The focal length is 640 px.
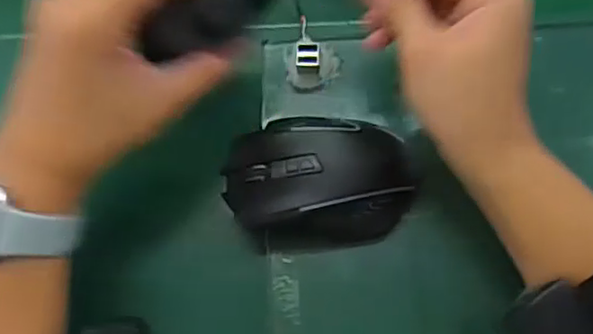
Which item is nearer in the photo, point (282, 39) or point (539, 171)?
point (539, 171)

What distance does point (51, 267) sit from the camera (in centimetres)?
34.8

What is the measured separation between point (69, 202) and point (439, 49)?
211 mm

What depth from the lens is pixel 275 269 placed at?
1.328 feet

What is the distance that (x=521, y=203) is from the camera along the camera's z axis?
327 millimetres

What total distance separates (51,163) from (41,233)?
35mm

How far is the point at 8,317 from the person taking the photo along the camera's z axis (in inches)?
13.26

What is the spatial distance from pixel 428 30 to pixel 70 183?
20.5 cm

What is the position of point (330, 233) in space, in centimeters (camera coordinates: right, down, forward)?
(2.2, 4.1, 40.2)

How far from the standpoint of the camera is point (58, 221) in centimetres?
34.5

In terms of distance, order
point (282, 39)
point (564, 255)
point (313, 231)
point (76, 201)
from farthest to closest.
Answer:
point (282, 39) → point (313, 231) → point (76, 201) → point (564, 255)

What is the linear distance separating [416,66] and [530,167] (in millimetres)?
83

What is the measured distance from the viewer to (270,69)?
0.447m

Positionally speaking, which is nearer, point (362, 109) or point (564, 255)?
point (564, 255)

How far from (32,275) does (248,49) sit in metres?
0.195

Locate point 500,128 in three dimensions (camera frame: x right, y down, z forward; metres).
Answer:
(0.108, -0.020, 0.329)

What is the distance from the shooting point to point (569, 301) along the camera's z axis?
311mm

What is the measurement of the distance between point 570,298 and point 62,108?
0.884 ft

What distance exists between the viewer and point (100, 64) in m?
0.336

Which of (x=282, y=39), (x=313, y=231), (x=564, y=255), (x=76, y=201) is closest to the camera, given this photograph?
(x=564, y=255)

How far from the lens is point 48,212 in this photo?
341 mm

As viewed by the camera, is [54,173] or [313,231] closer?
[54,173]

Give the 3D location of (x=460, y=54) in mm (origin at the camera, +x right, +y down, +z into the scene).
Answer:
(89, -61, 338)
